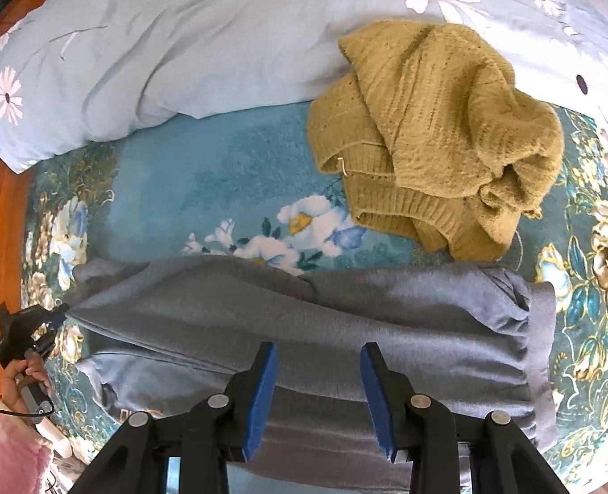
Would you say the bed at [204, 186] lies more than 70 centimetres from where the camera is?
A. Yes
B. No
B

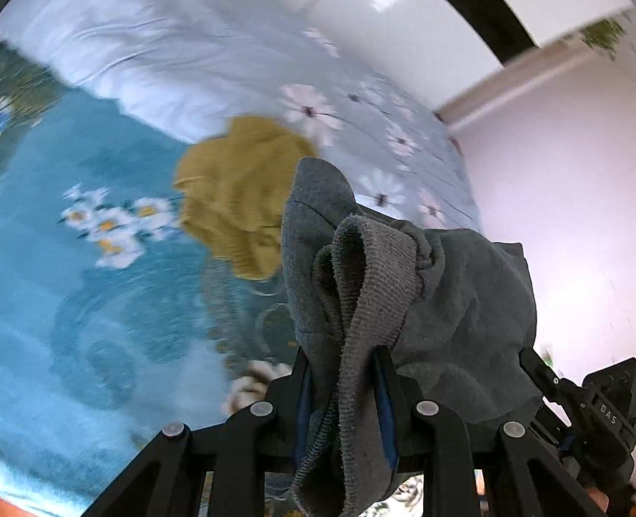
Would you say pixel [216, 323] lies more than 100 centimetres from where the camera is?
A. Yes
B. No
B

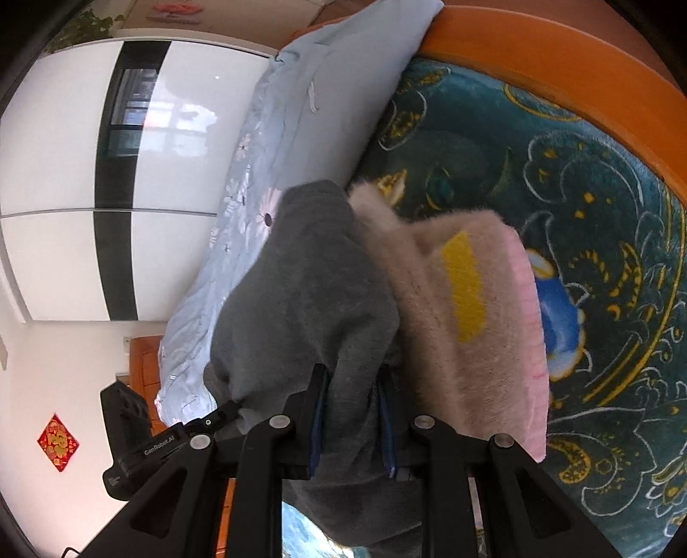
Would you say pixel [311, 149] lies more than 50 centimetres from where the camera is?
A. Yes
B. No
B

